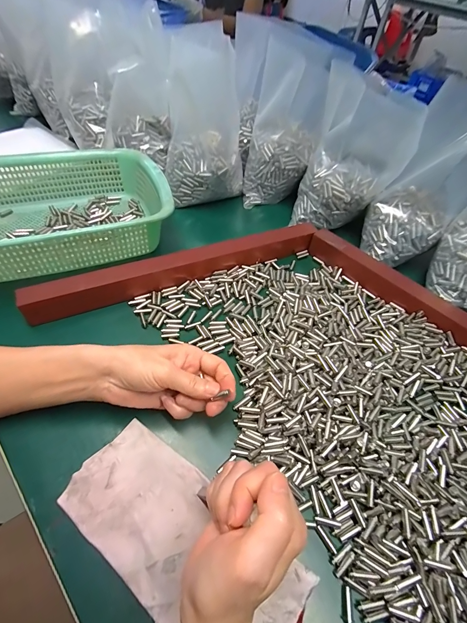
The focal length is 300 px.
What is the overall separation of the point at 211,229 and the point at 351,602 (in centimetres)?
50.7

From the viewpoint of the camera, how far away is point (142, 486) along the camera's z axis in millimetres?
254

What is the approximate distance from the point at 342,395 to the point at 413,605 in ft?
0.518

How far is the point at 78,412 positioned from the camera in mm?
292

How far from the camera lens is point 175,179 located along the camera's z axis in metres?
0.494

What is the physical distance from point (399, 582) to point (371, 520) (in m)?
0.039

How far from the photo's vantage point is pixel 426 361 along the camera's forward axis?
0.344m

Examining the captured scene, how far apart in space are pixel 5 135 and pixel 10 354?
54.5cm

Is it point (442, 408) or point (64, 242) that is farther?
point (64, 242)

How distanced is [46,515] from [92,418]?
0.262 ft

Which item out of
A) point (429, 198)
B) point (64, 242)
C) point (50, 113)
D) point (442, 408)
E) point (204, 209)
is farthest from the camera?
point (50, 113)

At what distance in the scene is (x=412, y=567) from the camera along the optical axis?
9.04 inches

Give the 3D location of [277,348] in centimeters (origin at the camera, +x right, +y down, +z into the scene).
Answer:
(5.2, 4.3, 34.4)

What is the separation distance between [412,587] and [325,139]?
1.690 ft

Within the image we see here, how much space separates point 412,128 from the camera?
37.7 cm

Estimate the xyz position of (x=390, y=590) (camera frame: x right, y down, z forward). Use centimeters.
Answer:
(11.6, 20.6, 21.8)

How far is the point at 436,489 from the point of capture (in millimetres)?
254

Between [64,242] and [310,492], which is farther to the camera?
[64,242]

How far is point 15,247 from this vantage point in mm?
329

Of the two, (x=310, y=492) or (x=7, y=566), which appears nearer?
(x=310, y=492)

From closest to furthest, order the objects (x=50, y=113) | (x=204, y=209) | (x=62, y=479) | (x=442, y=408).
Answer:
(x=62, y=479) → (x=442, y=408) → (x=204, y=209) → (x=50, y=113)

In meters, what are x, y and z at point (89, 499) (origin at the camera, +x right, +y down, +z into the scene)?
(-0.119, 0.155, 0.245)

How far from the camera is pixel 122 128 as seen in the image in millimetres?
493
